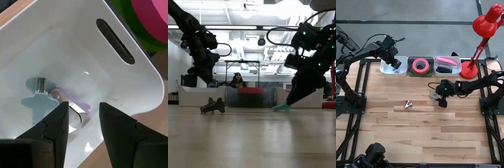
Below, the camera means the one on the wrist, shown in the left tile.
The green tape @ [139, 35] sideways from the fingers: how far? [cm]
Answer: 7.1 to the right
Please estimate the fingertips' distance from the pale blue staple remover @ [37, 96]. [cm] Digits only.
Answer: 5.9
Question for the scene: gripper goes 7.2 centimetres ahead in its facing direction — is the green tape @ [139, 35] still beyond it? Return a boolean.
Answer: true
